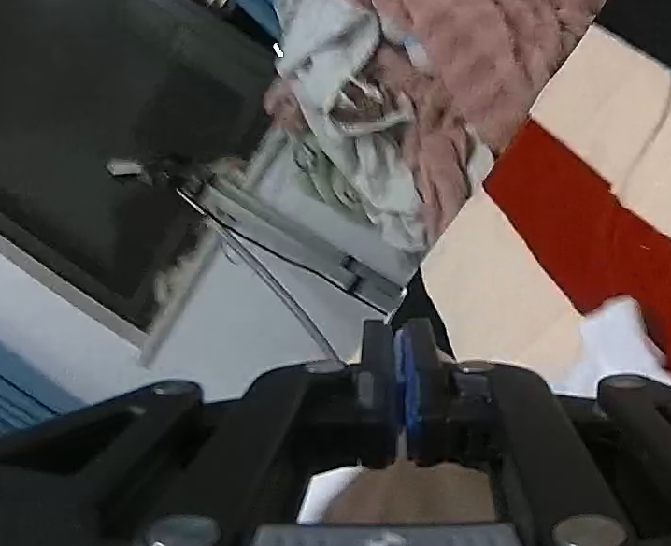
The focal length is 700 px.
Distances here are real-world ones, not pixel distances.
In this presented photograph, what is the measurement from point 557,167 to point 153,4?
1574 millimetres

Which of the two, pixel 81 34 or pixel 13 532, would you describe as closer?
pixel 13 532

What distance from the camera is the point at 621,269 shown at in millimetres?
454

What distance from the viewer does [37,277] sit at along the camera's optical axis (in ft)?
6.679

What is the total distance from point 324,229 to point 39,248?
0.953 metres

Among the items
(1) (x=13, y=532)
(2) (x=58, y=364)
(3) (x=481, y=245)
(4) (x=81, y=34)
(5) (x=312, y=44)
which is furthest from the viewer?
(2) (x=58, y=364)

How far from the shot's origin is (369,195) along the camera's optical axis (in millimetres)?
1406

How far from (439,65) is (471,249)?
0.557 m

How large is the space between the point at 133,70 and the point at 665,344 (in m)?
1.829

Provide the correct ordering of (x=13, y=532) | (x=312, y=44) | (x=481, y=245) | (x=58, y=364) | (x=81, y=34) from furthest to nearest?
1. (x=58, y=364)
2. (x=81, y=34)
3. (x=312, y=44)
4. (x=481, y=245)
5. (x=13, y=532)

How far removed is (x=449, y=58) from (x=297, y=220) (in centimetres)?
76.7

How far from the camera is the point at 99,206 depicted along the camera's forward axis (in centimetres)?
203.2

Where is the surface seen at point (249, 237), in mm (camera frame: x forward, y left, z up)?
(1690, 209, 84)

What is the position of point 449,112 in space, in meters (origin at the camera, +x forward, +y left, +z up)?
(1.278, -0.215, 0.303)

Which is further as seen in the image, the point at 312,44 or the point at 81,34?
the point at 81,34

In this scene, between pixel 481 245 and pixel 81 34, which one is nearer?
pixel 481 245

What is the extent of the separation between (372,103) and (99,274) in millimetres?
1196

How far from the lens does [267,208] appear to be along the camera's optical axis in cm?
175.3

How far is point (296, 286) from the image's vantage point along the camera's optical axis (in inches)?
70.88

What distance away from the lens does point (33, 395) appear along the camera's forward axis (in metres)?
2.070

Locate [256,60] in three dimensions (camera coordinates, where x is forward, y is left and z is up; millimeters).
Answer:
(1887, 229, 595)

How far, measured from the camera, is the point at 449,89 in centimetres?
115.4

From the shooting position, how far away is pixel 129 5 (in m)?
1.838
